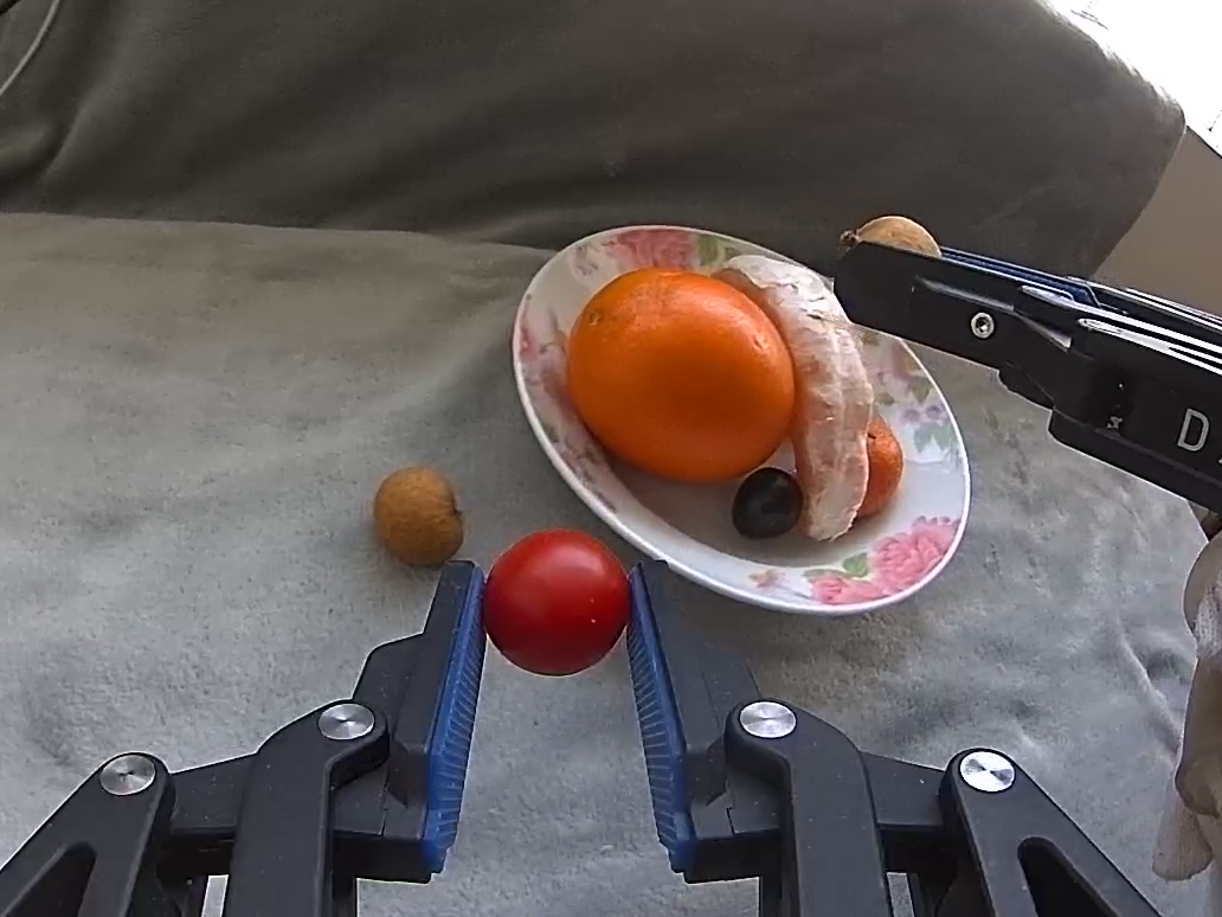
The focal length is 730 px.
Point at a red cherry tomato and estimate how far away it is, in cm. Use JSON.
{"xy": [554, 589], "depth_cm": 11.0}
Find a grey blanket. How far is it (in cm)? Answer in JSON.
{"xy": [100, 449], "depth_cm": 19.3}
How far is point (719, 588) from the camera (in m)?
0.187
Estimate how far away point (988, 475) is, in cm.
29.6
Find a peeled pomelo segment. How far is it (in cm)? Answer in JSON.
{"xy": [823, 348], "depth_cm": 22.2}
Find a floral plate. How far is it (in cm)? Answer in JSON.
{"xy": [896, 551], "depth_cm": 22.2}
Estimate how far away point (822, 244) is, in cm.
37.1
